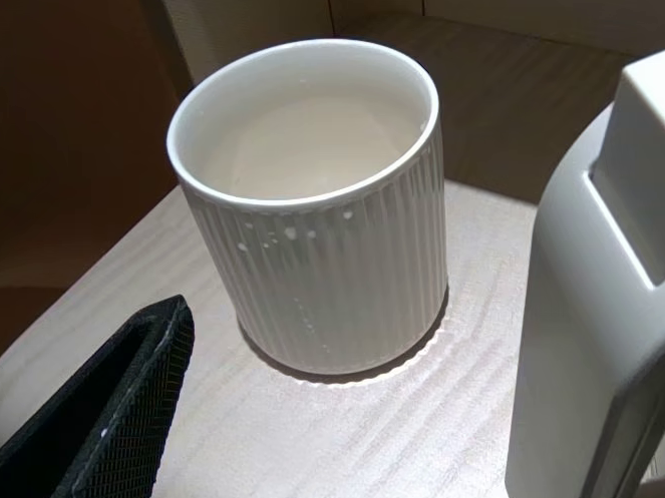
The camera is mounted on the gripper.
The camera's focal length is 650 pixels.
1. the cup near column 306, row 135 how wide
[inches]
about 3.6 inches
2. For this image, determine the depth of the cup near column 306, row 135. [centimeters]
about 28.1 centimeters
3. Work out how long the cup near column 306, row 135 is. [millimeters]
about 136 millimeters
